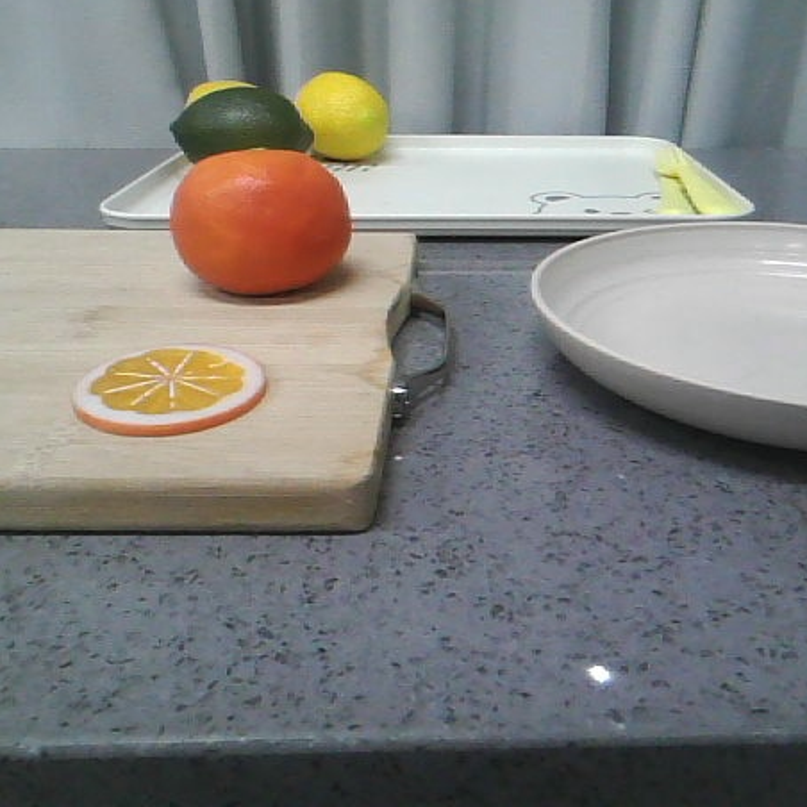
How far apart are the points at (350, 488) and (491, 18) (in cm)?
64.5
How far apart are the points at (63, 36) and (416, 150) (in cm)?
30.0
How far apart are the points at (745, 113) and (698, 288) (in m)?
0.43
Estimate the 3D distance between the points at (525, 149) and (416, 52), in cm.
12.0
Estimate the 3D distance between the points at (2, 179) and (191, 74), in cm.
19.0
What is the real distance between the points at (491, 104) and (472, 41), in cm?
6.3
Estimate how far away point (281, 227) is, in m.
0.33
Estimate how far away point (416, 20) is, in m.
0.71
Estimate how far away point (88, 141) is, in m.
0.75
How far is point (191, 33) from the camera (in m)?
0.79
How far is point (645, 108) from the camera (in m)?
0.75
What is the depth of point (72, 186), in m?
0.77
